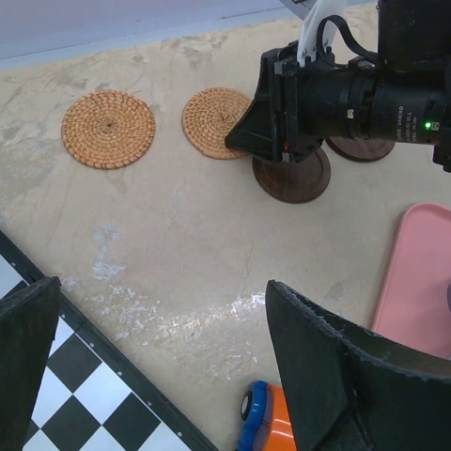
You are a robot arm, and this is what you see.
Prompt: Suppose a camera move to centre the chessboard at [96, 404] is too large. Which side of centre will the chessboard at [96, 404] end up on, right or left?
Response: right

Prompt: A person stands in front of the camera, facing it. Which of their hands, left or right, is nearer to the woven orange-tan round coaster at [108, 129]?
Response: right

